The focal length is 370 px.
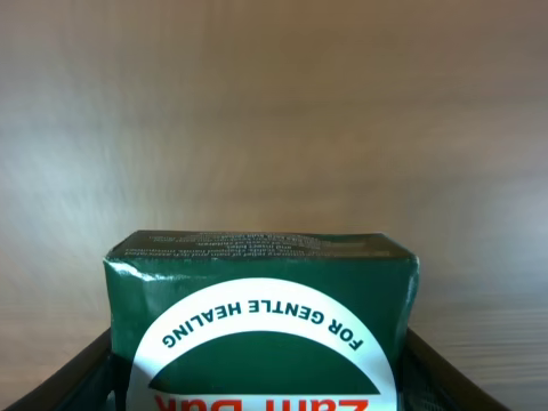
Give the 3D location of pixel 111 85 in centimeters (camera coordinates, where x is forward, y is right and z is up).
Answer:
(20.7, -9.3, 6.8)

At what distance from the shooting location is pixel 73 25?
20.7cm

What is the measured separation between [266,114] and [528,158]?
156 millimetres

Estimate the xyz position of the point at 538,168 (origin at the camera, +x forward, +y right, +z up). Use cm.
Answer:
(22.1, 15.5, 2.2)

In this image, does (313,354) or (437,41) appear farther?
(437,41)

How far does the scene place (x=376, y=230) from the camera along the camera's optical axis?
213 mm

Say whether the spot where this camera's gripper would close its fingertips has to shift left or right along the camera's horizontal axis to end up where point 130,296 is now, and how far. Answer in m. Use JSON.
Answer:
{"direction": "left", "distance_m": 0.023}

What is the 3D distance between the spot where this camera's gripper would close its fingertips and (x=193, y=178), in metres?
0.129

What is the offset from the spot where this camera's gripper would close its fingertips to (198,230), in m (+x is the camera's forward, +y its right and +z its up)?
(0.111, -0.039, 0.020)

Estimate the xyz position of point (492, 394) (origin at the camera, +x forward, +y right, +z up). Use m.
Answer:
(0.210, 0.123, -0.106)

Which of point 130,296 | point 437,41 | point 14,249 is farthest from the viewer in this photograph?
point 437,41

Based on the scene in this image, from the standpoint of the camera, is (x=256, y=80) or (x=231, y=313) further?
(x=256, y=80)

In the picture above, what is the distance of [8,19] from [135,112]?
0.090 m

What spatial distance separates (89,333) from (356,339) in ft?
0.586

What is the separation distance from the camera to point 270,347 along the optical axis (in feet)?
0.235

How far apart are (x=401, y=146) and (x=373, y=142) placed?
16 mm

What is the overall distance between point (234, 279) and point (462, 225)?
0.187 metres

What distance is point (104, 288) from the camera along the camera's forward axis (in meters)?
0.201

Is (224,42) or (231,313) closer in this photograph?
(231,313)

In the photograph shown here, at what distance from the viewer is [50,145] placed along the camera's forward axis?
203 mm

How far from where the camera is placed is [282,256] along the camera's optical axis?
0.072 meters

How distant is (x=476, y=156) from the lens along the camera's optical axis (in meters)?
0.219

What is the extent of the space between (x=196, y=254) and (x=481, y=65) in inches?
8.78

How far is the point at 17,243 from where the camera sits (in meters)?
0.199

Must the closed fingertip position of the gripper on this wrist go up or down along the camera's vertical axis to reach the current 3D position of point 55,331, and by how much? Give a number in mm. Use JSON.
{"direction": "down", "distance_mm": 35}

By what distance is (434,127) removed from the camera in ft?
0.715

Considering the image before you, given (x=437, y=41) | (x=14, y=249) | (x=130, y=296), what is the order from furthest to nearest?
(x=437, y=41) → (x=14, y=249) → (x=130, y=296)
